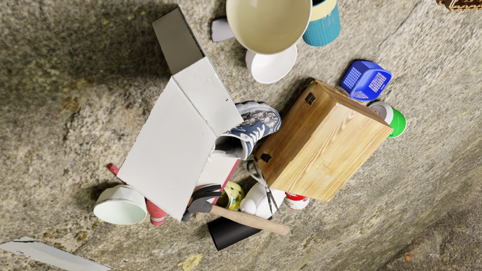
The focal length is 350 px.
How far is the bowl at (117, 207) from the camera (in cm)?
79.6
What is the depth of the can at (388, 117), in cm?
105.7
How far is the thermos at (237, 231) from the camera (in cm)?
111.4
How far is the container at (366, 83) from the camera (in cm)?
89.8
